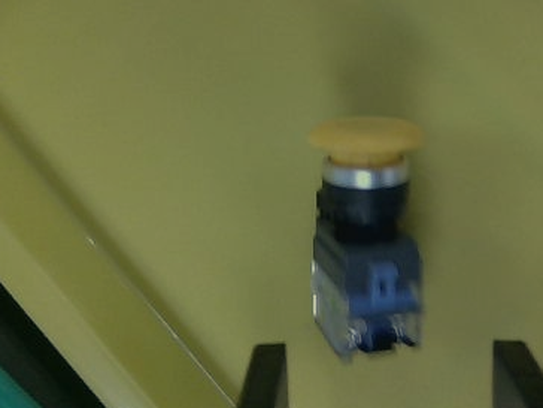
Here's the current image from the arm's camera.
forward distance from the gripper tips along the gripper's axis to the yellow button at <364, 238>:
7.6cm
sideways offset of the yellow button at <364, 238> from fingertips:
0.3cm left
